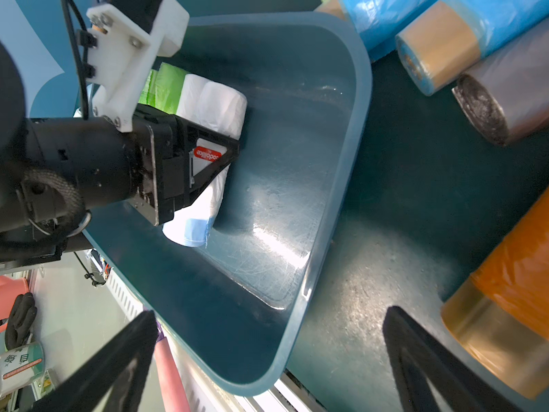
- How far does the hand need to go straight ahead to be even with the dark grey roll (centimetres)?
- The dark grey roll: 6.3 cm.
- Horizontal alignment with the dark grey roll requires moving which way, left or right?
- From what I can see, right.
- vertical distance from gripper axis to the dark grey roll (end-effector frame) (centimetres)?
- The dark grey roll is 8.2 cm up.
